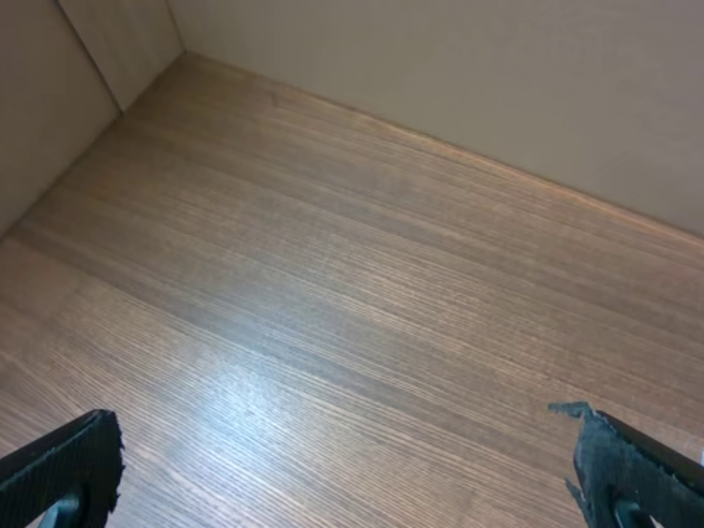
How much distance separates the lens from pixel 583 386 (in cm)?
36.2

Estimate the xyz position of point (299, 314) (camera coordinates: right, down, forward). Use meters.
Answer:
(-0.044, 0.043, 0.403)

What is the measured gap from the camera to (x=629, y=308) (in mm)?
389

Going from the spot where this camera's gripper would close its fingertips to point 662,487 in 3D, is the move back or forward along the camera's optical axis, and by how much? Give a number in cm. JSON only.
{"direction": "back", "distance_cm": 2.6}

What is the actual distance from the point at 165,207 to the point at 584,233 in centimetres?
39.3

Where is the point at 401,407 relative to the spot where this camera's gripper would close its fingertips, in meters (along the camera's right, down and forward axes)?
(0.038, 0.075, 0.268)

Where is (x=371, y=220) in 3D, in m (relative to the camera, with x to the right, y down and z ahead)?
(0.019, -0.040, 0.442)

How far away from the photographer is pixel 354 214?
447 mm

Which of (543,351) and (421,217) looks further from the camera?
(421,217)

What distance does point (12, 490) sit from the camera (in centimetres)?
6.6

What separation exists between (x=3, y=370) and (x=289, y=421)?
248 millimetres

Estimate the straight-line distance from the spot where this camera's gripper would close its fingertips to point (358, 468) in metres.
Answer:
0.27

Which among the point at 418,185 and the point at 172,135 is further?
the point at 172,135

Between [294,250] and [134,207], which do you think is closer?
[294,250]

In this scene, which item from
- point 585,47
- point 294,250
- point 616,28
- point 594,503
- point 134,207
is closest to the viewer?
point 594,503

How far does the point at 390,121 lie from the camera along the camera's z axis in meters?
0.50

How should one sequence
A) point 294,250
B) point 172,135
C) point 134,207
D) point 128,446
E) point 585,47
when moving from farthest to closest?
point 172,135, point 134,207, point 294,250, point 128,446, point 585,47

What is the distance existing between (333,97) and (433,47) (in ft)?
0.46

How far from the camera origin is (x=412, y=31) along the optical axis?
397mm

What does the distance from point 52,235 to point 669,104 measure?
21.19 inches

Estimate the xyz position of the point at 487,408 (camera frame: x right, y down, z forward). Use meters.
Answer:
(0.103, 0.109, 0.359)

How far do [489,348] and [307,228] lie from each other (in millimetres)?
192

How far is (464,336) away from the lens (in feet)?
1.27

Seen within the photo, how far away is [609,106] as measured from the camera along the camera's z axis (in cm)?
36.4

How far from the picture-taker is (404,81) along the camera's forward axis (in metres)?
0.44

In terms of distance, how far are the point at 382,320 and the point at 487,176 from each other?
0.588 feet

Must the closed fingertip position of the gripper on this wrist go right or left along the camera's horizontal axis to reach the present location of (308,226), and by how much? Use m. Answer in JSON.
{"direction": "left", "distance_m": 0.039}
